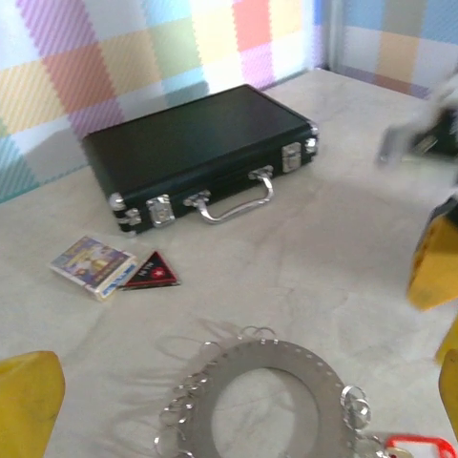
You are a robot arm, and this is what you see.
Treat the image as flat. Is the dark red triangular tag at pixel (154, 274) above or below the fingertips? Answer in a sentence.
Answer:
The dark red triangular tag at pixel (154, 274) appears above the fingertips in the image.
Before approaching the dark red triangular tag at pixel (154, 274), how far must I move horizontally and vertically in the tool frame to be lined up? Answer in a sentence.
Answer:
The alignment correction needed for the dark red triangular tag at pixel (154, 274) in the end effector's frame is 10.4 centimetres to the left and 15.5 centimetres down.
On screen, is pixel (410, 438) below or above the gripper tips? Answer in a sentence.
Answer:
Pixel (410, 438) appears below the gripper tips in the frame.
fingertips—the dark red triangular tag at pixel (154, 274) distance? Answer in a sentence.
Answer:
The gap from the gripper tips to the dark red triangular tag at pixel (154, 274) is around 34.2 centimetres.
